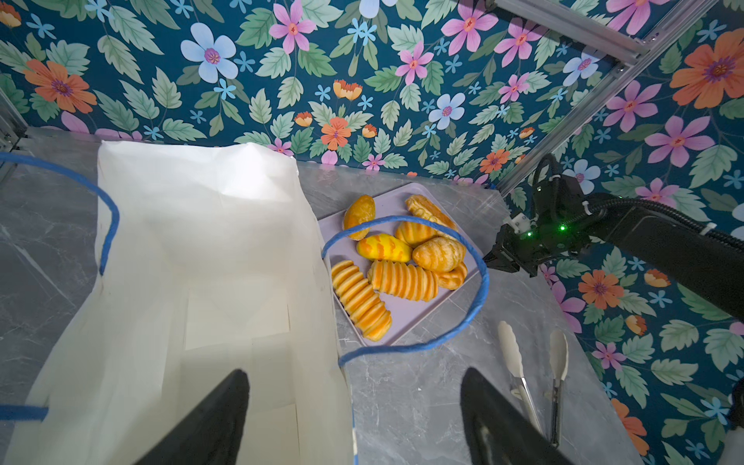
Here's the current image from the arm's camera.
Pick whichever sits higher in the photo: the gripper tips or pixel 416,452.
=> The gripper tips
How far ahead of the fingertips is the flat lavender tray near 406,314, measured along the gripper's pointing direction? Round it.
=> 13 inches
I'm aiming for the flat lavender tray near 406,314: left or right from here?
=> Right
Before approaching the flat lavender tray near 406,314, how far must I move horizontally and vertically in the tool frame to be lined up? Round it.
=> Right 4 inches, down 11 inches
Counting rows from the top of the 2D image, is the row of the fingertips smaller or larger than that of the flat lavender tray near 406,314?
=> Larger
